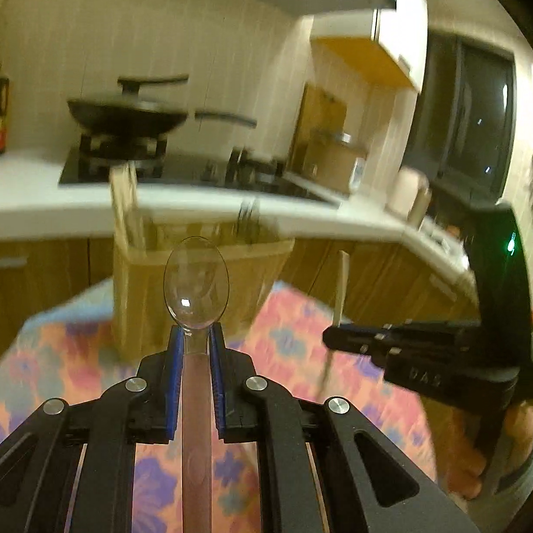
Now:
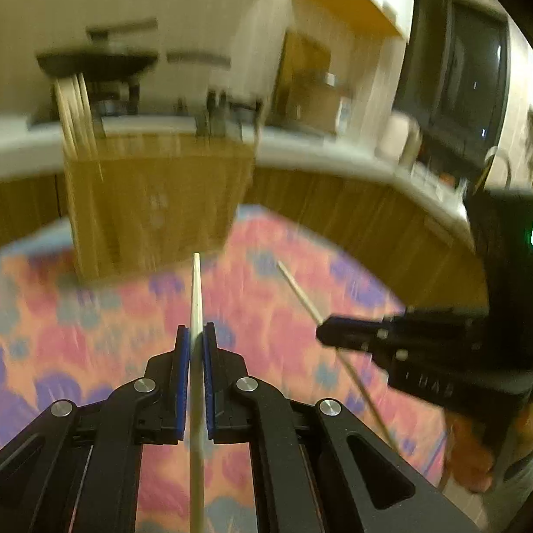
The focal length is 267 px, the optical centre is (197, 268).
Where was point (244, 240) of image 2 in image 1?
[267, 317]
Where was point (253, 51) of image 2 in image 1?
[274, 106]
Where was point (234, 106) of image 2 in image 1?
[255, 168]
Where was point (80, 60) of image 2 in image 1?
[112, 113]
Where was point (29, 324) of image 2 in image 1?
[75, 397]
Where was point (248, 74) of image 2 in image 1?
[267, 129]
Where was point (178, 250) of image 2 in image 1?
hidden
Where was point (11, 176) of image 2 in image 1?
[45, 236]
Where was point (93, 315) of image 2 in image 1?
hidden
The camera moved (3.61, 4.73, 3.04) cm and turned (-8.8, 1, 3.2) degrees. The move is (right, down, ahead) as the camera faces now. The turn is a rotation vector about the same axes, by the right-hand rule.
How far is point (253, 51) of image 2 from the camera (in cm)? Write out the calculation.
Same point in image 1: (274, 106)
Lens distortion: too large to triangulate
Depth by eye ≈ 81.6 cm
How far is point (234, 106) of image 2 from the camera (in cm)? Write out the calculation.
Same point in image 1: (255, 168)
Lens distortion: too large to triangulate
Depth by eye ≈ 66.6 cm
